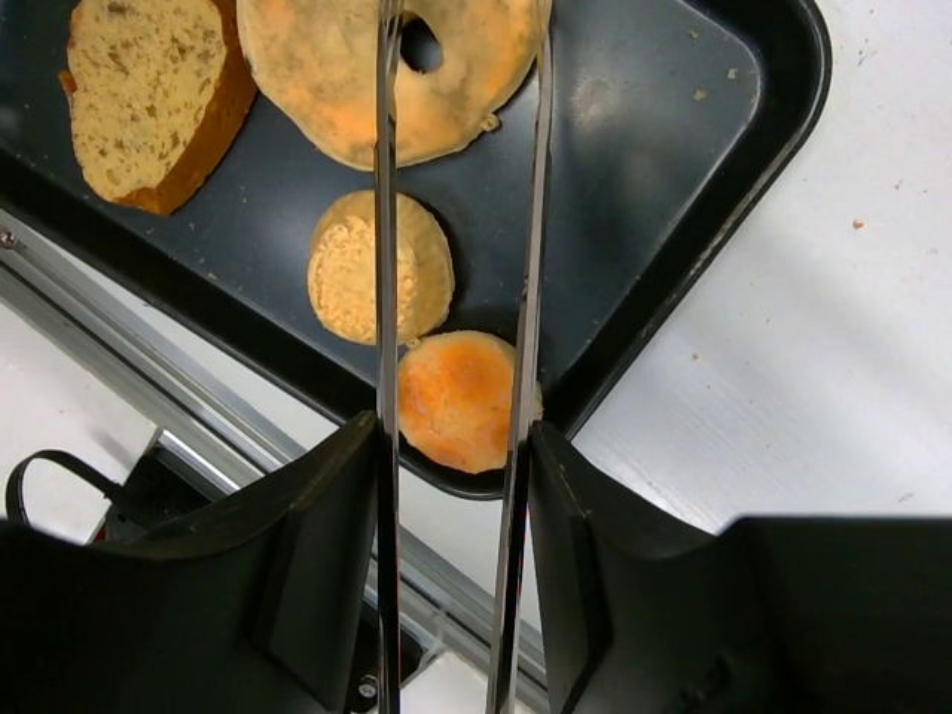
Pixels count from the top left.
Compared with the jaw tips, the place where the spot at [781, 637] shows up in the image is lower.
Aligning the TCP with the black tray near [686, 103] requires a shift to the right.
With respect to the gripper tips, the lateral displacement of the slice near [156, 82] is 13 centimeters left.
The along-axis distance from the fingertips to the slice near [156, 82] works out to 16 centimeters.
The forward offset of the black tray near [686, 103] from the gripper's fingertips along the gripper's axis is 14 centimeters.
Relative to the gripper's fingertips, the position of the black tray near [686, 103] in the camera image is higher.
